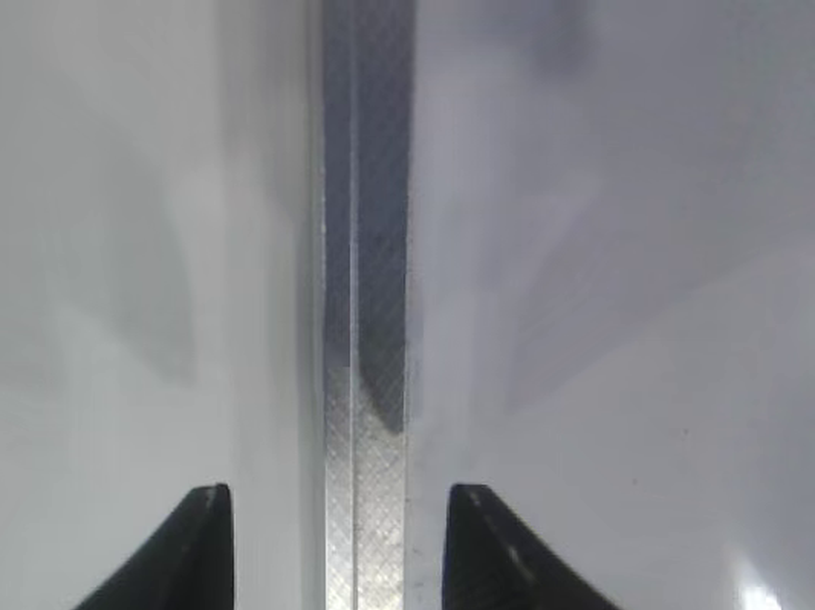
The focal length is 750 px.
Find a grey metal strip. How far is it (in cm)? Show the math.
Location: (367, 34)
Opposite edges: (324, 366), (404, 366)
Size in pixels = 404 - 324 = 80 px
Physical size ≈ 1.5 cm
Distance = focal length × physical size / size in pixels = 750 × 1.5 / 80 = 14.1 cm
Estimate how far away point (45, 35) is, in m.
0.13
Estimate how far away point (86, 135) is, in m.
0.13
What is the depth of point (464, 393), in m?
0.15
